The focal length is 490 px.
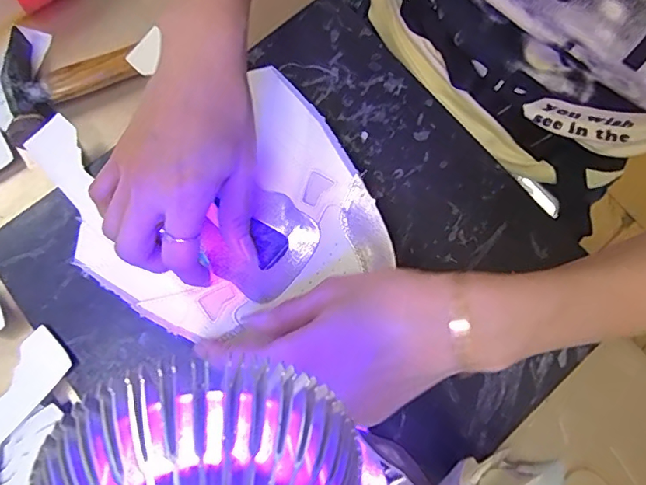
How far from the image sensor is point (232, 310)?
1.008ft

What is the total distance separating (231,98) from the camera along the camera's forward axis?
26.3cm

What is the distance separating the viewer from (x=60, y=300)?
1.016 ft

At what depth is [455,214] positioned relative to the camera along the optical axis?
1.088 ft

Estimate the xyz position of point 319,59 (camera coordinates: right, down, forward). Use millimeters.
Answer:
(-3, -134, 352)

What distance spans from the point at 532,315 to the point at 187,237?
175 millimetres

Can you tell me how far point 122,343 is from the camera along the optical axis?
309mm

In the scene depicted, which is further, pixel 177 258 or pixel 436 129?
pixel 436 129

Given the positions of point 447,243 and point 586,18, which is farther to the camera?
point 447,243

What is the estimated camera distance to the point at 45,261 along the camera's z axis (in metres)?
0.31

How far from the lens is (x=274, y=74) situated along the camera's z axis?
13.28 inches

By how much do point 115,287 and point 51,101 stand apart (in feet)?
0.49

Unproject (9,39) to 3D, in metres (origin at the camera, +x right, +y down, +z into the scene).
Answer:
(-0.239, -0.155, 0.360)

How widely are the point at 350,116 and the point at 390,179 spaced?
54 millimetres

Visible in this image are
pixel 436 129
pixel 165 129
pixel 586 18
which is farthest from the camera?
pixel 436 129

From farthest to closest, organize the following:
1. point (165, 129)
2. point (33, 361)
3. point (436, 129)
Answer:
point (436, 129) > point (33, 361) > point (165, 129)

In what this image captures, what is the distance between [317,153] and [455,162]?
0.10 meters

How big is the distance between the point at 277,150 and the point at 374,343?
0.16 meters

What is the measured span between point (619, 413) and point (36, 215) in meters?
0.41

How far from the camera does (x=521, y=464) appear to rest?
12.53 inches

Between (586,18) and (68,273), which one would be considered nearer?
(586,18)

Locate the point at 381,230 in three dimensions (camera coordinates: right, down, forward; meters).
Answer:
(0.035, -0.008, 0.303)

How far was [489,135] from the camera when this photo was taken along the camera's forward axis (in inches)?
15.08
